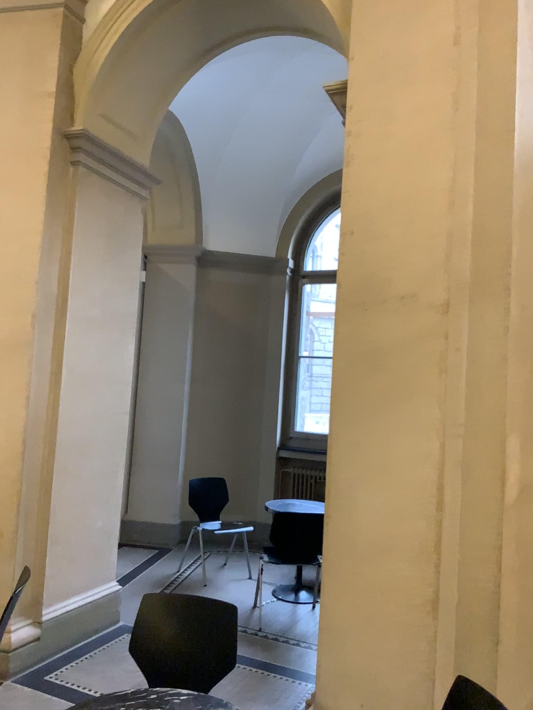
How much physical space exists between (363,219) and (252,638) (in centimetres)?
282

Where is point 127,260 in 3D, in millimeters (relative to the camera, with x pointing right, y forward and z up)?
(-984, 4180, 649)

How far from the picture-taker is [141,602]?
95.9 inches

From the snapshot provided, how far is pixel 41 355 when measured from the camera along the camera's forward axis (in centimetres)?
351

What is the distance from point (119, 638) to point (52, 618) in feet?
1.68

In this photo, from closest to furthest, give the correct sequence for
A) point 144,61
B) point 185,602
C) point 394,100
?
point 185,602
point 394,100
point 144,61

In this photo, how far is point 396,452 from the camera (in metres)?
2.47

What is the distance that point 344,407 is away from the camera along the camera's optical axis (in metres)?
2.64

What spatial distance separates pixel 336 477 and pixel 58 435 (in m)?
1.83

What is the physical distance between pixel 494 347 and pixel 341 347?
64cm

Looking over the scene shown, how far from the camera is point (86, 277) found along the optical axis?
3.85m

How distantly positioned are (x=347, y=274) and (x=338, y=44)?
5.48ft

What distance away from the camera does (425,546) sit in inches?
92.7

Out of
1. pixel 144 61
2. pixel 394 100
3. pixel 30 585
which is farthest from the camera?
pixel 144 61

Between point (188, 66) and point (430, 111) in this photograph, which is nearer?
point (430, 111)

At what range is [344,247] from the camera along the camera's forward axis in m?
2.72

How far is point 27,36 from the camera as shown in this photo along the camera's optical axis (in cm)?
365

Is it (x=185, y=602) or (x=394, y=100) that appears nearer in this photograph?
(x=185, y=602)

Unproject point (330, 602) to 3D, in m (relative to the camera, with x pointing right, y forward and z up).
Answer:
(0.27, 2.58, -1.08)

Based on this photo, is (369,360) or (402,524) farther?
(369,360)

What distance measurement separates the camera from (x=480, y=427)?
8.07 ft

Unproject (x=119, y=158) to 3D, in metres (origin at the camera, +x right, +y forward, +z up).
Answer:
(-1.00, 4.03, 1.32)

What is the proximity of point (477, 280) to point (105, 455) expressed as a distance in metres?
2.72
